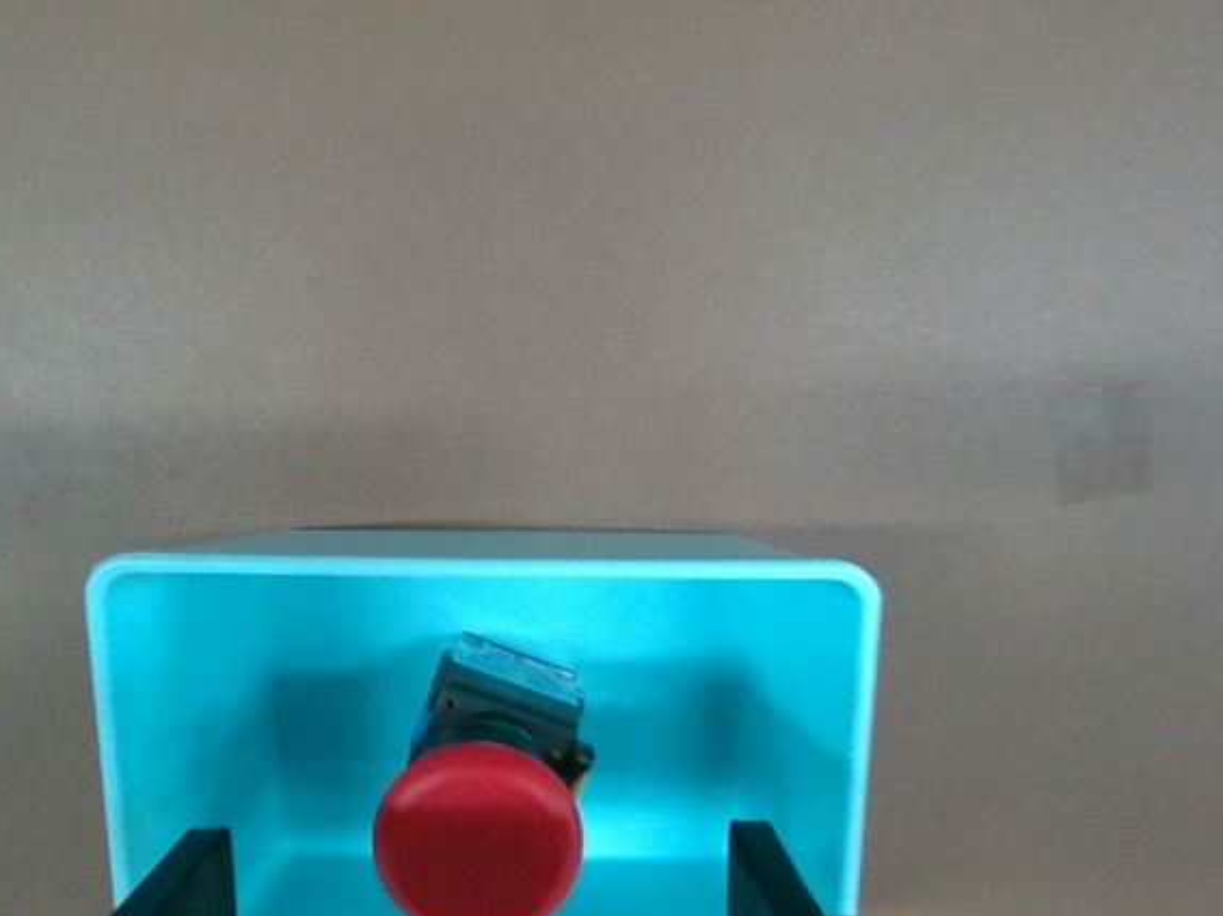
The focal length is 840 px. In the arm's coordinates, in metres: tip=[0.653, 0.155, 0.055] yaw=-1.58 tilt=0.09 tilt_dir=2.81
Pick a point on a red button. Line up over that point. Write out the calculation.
Red button: pixel (476, 830)
Going straight down, the gripper lands at: (485, 844)
Error right in the picture: about 0.000 m
Error up in the picture: about 0.009 m
Picture right, in the arm's axes = (cos(yaw), sin(yaw)) = (cos(-1.58), sin(-1.58)) = (-0.009, -1.000)
Picture up, in the arm's axes = (-sin(yaw), cos(yaw)) = (1.000, -0.009)
Move = error right * picture right + error up * picture up = 0.000 * (-0.009, -1.000) + 0.009 * (1.000, -0.009) = (0.009, 0.000) m
Goal = tip + move = (0.653, 0.155) + (0.009, 0.000) = (0.662, 0.155) m
Distance to move = sqrt(0.009^2 + 0.000^2) = 0.009 m
Lined up to begin with (within 0.02 m)? 0.009 < 0.02, so yes
